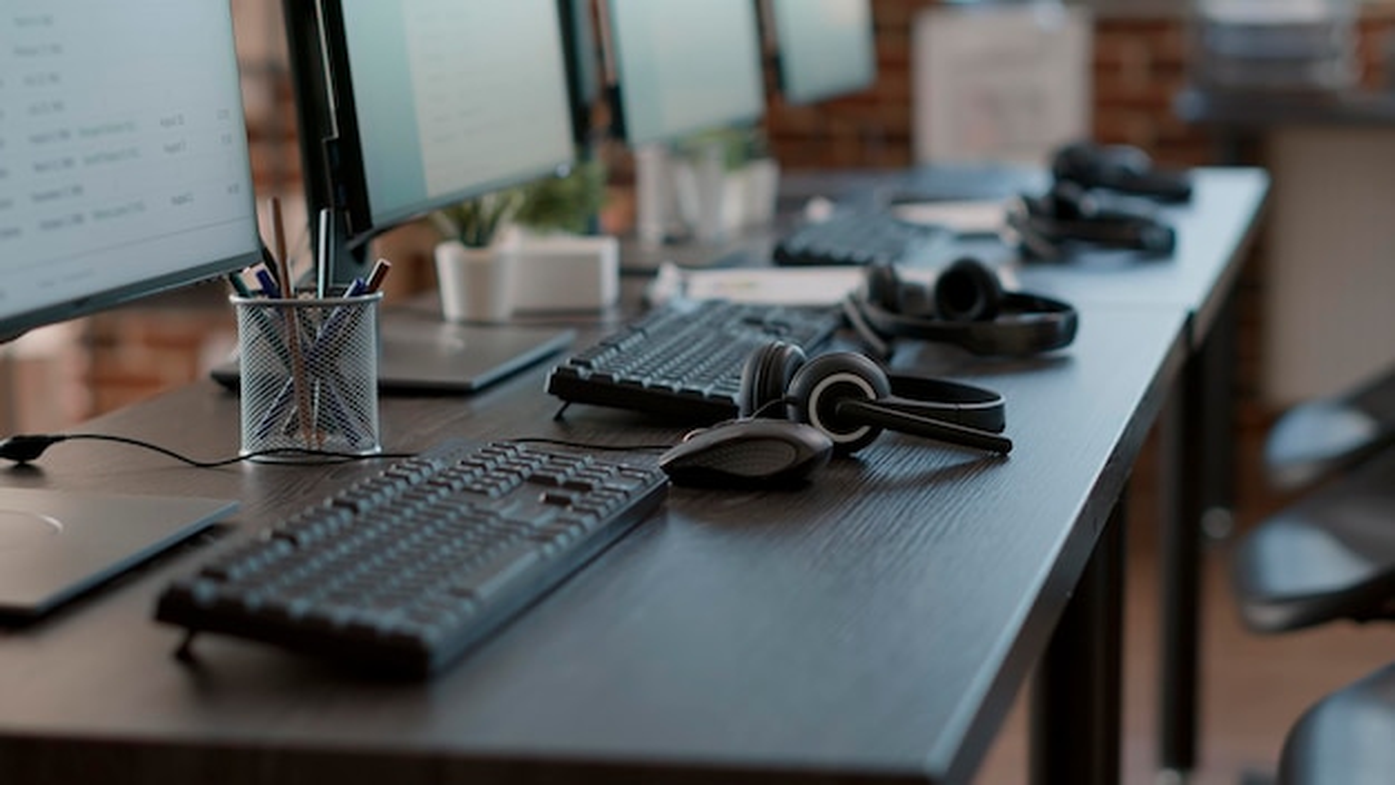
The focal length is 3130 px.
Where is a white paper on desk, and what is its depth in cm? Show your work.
Location: (794, 284)
Edge pixels: (660, 297), (1012, 275)
Size in the image = √((1012 − 660)² + (297 − 275)²) = 353 px
True size ≈ 31.0 cm
Distance from the camera = focal length × true size / size in the image = 3130 × 31.0 / 353 = 274.9 cm
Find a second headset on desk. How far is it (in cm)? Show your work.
Location: (959, 313)
Edge pixels: (845, 302), (1077, 324)
Size in the image = √((1077 − 845)² + (324 − 302)²) = 233 px
True size ≈ 18.3 cm
Distance from the camera = focal length × true size / size in the image = 3130 × 18.3 / 233 = 245.8 cm
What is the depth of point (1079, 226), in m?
3.07
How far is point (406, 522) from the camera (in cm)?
180.7
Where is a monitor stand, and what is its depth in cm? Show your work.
Location: (446, 353)
Edge pixels: (215, 371), (571, 344)
Size in the image = √((571 − 215)² + (371 − 344)²) = 357 px
True size ≈ 28.0 cm
Distance from the camera = focal length × true size / size in the image = 3130 × 28.0 / 357 = 245.5 cm
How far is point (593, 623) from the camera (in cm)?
175.2
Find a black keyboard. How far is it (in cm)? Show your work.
Location: (420, 556)
Edge pixels: (161, 618), (665, 480)
Size in the image = √((665 − 161)² + (618 − 480)²) = 523 px
True size ≈ 29.4 cm
Distance from the camera = focal length × true size / size in the image = 3130 × 29.4 / 523 = 176.0 cm
